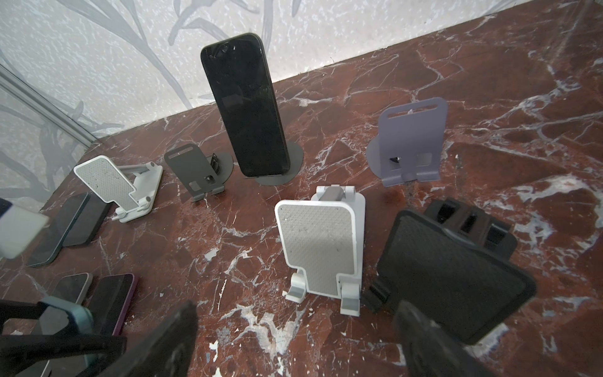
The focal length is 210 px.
### I'd like to know which is nearer the camera: the white stand @ (321, 248) or the black phone @ (246, 104).
the white stand

### Which is the more faraway one, the spot at pixel (252, 86) or the spot at pixel (167, 123)?
the spot at pixel (167, 123)

### From this vantage point, how far off is the spot at pixel (247, 359) in cm? No need to be exact.
approx. 21 cm

### Camera distance of the spot at pixel (472, 23) in cm? No need to be exact.
approx. 37 cm

